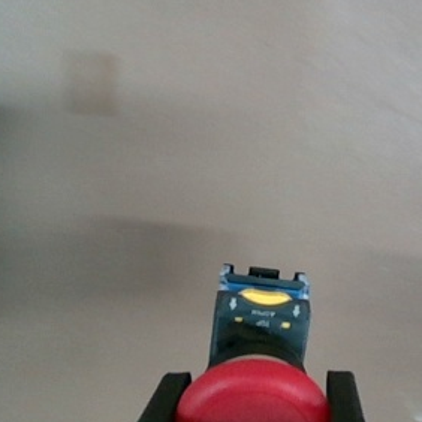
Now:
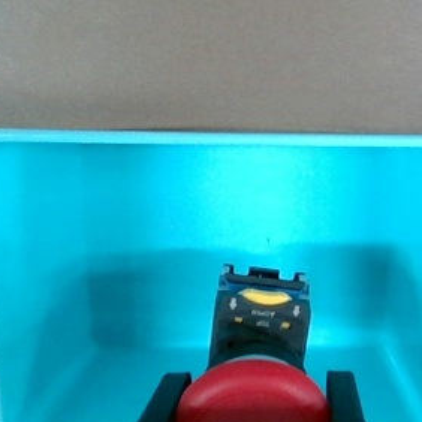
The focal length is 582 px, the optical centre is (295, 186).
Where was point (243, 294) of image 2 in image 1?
moved
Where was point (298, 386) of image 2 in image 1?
moved
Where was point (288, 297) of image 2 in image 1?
moved
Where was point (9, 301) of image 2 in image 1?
out of view
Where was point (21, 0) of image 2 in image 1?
out of view
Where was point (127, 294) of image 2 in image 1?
out of view
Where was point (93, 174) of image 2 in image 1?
out of view
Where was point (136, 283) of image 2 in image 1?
out of view
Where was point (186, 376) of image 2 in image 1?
on the gripper
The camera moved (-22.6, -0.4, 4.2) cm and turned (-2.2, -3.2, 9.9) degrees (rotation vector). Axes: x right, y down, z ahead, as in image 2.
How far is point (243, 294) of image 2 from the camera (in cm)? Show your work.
In image 1: it moved, so can't triangulate
Estimated depth ≈ 17.2 cm
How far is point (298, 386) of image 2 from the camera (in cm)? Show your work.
In image 1: it moved, so can't triangulate
Estimated depth ≈ 13.6 cm
